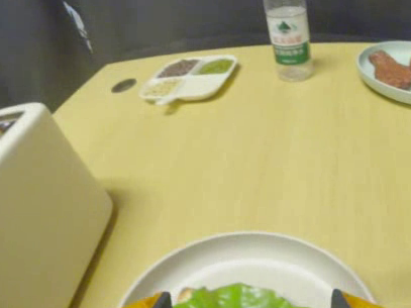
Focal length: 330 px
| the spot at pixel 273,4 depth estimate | 45.0 centimeters |
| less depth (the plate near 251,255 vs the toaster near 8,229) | The toaster |
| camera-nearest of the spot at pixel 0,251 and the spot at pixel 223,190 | The spot at pixel 0,251 |
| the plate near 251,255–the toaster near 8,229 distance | 20.8 centimeters |
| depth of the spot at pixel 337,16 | 67.4 centimeters |
